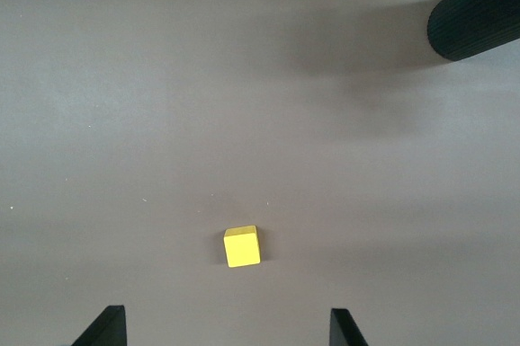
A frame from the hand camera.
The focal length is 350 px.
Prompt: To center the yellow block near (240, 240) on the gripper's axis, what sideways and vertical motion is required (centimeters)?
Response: left by 0.6 centimeters, down by 5.8 centimeters

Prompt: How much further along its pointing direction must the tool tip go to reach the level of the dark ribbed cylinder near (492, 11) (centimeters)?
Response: 24.6 centimeters

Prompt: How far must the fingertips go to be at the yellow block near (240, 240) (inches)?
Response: 14.3 inches

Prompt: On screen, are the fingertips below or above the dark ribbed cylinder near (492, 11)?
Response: below

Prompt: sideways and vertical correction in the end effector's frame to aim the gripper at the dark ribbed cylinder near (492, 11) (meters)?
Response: right by 0.279 meters, up by 0.232 meters

